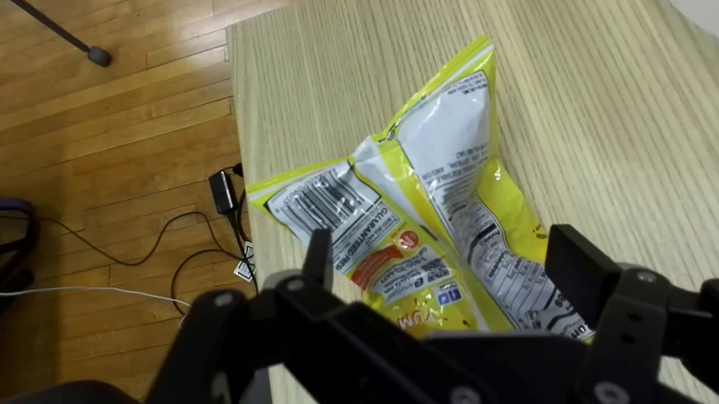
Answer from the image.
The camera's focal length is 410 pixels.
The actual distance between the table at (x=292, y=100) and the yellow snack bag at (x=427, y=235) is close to 15.0 cm.
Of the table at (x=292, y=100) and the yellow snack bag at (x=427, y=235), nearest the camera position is the yellow snack bag.
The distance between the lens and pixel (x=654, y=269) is 20.2 cm.
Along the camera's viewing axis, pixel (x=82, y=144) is 113.0 cm out.
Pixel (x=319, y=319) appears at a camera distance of 9.4 cm.
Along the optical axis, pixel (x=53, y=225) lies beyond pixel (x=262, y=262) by 84.5 cm.
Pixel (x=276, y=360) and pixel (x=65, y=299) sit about 117.6 cm from each other.
